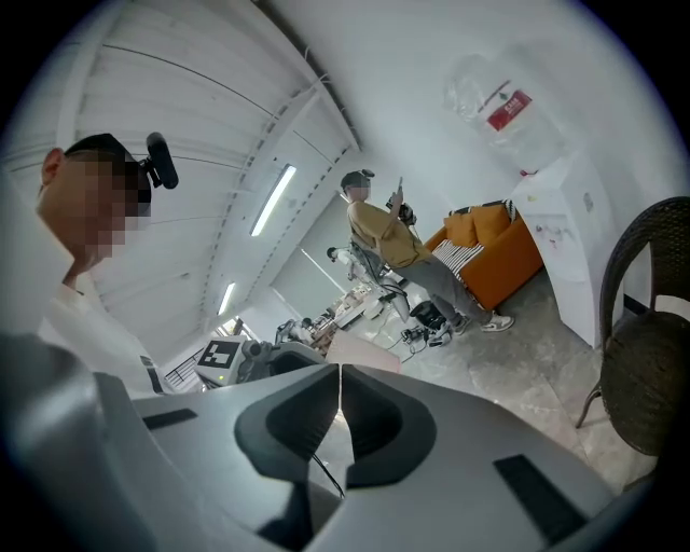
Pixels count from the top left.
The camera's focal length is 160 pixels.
how about the spot at [377, 182], is it farther than 2 m from the camera
Yes
Hey, which is nearer the camera, the spot at [312, 228] or the spot at [236, 170]?
The spot at [236, 170]
Say whether the spot at [318, 288] sits closer to the lens than the spot at [435, 222] does.
No
